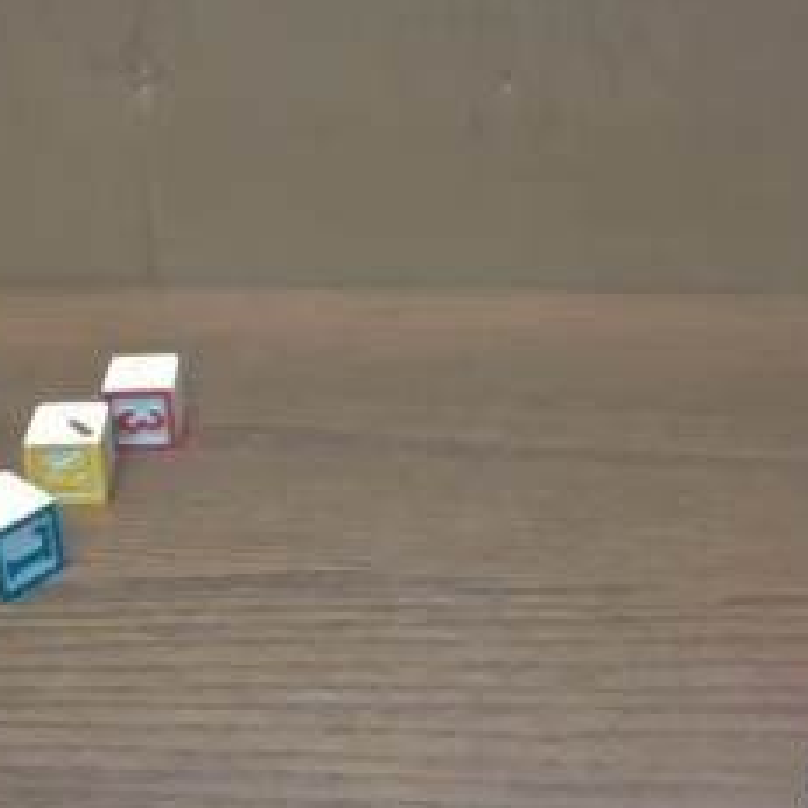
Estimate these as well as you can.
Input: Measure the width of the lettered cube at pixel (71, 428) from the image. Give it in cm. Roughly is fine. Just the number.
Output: 3
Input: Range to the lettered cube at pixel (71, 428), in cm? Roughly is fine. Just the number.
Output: 45
